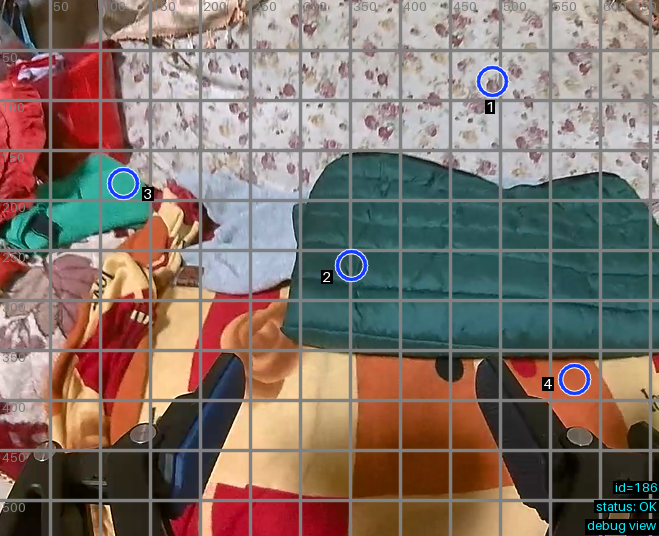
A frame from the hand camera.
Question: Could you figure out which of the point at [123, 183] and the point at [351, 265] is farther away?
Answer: The point at [123, 183].

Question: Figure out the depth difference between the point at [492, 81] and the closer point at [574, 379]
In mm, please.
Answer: 241 mm.

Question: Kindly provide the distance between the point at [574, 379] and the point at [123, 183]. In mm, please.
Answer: 672 mm.

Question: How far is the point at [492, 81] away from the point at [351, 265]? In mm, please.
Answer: 449 mm.

